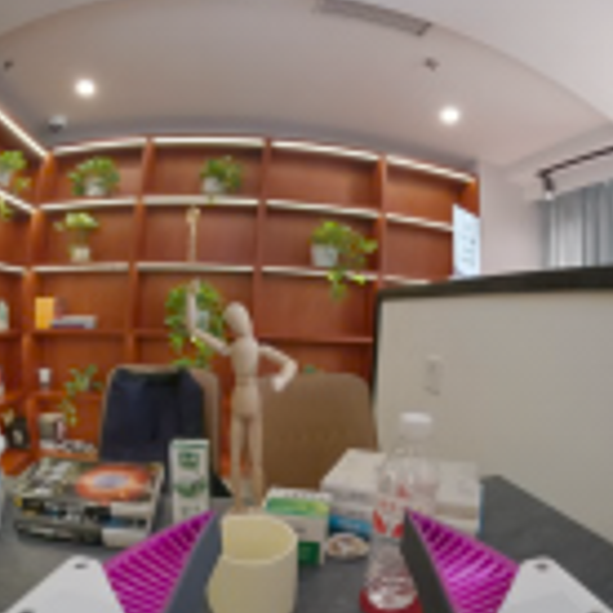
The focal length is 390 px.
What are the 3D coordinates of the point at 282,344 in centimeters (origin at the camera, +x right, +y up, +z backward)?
(-16.2, -24.6, -256.4)

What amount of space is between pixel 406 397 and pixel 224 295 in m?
1.614

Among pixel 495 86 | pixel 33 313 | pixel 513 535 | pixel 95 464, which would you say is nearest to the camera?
pixel 513 535

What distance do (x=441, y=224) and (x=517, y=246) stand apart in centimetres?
65.9

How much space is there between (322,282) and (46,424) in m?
2.233

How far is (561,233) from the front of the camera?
94.94 inches

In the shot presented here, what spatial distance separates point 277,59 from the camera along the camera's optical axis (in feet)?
5.754

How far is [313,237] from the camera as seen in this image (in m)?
2.434

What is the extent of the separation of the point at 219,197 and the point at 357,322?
1.243 m

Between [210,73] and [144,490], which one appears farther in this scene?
[210,73]

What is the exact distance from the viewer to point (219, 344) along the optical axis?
50.3cm

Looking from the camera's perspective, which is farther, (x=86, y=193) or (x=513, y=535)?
(x=86, y=193)

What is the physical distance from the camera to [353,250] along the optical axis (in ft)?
8.041

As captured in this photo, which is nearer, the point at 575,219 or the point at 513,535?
the point at 513,535

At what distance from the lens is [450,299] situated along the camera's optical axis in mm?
987

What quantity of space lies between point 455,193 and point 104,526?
3.132 meters

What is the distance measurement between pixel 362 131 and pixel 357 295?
1.179 m

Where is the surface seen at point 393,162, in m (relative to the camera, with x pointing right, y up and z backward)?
(0.609, 1.050, -2.611)

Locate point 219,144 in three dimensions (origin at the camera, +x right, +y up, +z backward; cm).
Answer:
(-57.9, 112.1, -244.7)

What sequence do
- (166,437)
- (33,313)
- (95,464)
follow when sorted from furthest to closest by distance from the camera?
(33,313) → (166,437) → (95,464)

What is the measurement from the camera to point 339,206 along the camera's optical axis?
2.523 meters

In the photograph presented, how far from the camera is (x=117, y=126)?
7.618 ft

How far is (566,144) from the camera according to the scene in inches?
82.18
